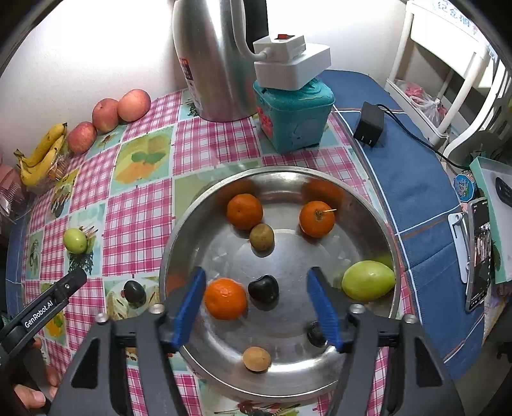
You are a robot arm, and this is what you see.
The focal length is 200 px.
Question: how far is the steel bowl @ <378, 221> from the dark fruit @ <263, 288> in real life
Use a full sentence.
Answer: The steel bowl @ <378, 221> lies at a distance from the dark fruit @ <263, 288> of about 13 cm.

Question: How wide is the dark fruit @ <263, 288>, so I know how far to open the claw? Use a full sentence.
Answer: The estimated width of the dark fruit @ <263, 288> is 3 cm.

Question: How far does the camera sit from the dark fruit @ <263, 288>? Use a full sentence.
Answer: From the lens, the dark fruit @ <263, 288> is about 17 cm away.

